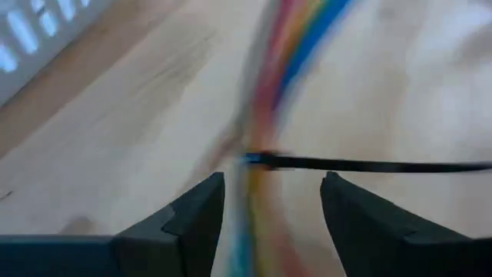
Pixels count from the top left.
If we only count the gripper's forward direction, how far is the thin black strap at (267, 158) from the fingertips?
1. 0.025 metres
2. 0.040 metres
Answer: 2
